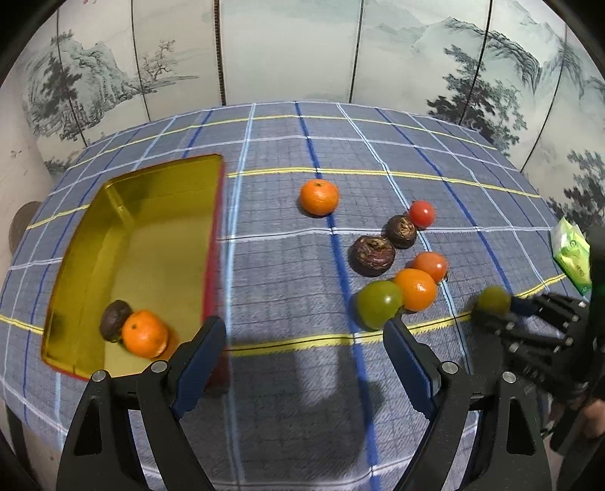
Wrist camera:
Operator: Compute the depth of the dark brown fruit at column 114, row 319 in camera coordinates.
Robot: 13.4 cm.
Operator: Can you tell how far the red-orange tomato at column 431, row 265 is from the camera?
Robot: 18.3 cm.
Operator: Hey, which is nearer the camera, the orange tomato at column 415, row 289 or the mandarin at column 318, row 196?
Robot: The orange tomato.
Operator: how far is the dark brown fruit at column 114, row 319 from the green tomato at column 378, row 304 in real life
Robot: 20.5 cm.
Operator: Estimate the distance from the camera to the green tomato at column 378, row 304.
Robot: 15.6 cm.
Operator: Could you estimate how far the spot at pixel column 384, row 391 is from the camera?
Robot: 14.6 cm.
